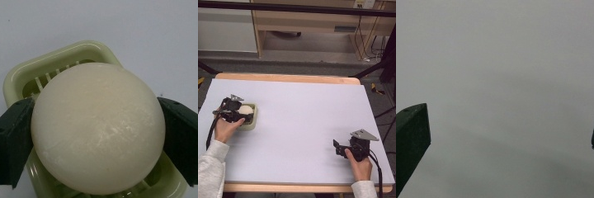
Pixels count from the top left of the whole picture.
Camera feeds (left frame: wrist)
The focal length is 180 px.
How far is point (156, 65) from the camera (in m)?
0.168
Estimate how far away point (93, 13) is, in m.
0.197
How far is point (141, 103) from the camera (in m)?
0.080
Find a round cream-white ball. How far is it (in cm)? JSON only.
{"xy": [98, 127], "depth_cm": 7.4}
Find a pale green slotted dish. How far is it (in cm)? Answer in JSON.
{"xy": [26, 77], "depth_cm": 13.5}
